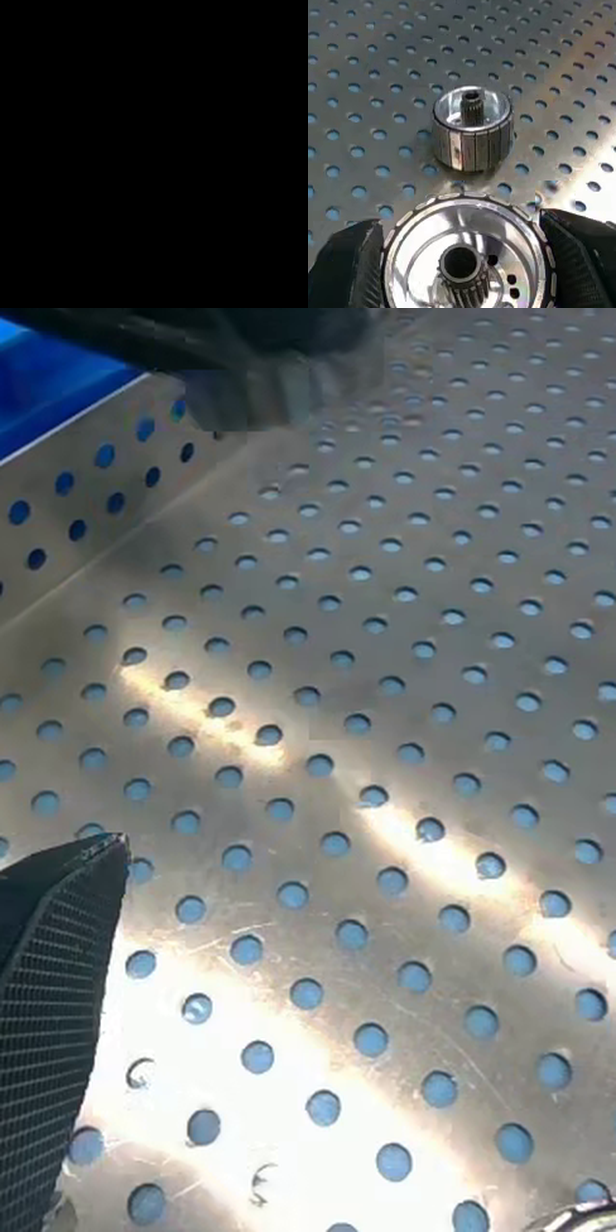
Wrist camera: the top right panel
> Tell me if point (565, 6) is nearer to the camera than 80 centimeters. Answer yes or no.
Yes
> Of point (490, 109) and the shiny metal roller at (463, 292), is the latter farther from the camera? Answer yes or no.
No
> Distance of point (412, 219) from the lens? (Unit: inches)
4.5 inches
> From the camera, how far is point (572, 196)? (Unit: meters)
0.231 meters
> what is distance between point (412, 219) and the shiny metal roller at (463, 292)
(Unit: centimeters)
2.4 centimeters
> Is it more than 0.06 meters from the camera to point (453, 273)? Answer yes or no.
Yes
